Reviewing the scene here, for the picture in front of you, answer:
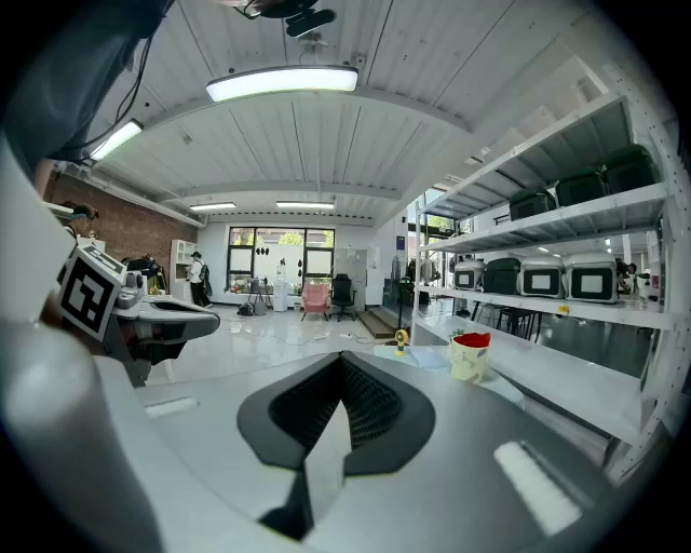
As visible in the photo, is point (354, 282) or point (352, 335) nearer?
point (352, 335)

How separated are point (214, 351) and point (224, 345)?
9.35 inches

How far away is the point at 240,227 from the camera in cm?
468.6

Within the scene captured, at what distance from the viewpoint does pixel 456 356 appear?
2.009ft

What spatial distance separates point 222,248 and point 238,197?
194.0 cm

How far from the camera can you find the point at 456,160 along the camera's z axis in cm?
164.1

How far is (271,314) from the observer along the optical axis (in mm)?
3929

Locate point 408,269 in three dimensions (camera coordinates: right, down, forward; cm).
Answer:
(194.2, -12.4, 484.1)

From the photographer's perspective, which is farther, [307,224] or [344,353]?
[307,224]

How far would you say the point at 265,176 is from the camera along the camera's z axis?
8.625 feet

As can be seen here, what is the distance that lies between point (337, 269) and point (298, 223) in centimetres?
193.7

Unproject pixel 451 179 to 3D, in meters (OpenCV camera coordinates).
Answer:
(2.785, -2.462, 3.491)

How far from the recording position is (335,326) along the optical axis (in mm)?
3361

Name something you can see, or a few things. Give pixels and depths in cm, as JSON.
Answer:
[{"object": "container", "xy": [471, 353], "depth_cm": 55.9}]

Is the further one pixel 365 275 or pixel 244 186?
pixel 365 275

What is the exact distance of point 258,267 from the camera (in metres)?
4.720

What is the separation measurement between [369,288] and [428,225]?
3.176 m

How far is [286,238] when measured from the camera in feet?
15.938
